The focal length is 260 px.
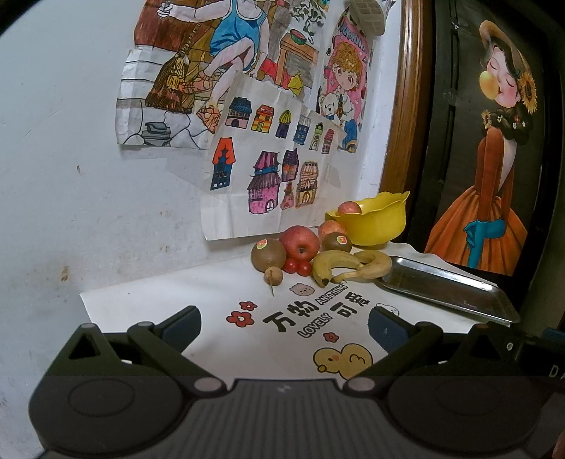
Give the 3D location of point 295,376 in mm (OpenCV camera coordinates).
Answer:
(10, 122, 223)

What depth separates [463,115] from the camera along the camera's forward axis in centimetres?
78.0

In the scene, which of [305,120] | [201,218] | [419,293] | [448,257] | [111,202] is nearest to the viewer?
[111,202]

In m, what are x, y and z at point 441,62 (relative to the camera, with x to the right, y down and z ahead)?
(0.639, -0.747, 0.723)

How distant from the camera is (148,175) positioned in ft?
0.940

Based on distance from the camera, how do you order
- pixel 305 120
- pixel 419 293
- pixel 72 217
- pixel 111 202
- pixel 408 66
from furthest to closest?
pixel 408 66 → pixel 305 120 → pixel 419 293 → pixel 111 202 → pixel 72 217

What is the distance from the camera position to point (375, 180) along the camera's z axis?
0.789 meters

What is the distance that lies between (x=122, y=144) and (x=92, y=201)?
7.3 cm

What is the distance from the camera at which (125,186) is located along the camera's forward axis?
0.267 metres

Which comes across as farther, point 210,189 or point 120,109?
point 210,189

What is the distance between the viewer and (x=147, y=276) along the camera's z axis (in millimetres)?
327

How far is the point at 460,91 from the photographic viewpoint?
0.750 m

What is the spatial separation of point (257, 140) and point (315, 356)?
336 mm

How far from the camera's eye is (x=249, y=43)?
314 mm

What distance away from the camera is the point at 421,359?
7.2cm

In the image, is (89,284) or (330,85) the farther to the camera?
(330,85)

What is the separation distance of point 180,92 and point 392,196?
1.984 ft

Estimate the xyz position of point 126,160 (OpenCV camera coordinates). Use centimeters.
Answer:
(-18.6, -10.0, 25.5)

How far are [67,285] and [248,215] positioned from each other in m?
0.310

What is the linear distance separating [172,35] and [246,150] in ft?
0.723

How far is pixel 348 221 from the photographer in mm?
610

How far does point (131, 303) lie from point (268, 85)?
0.380 m
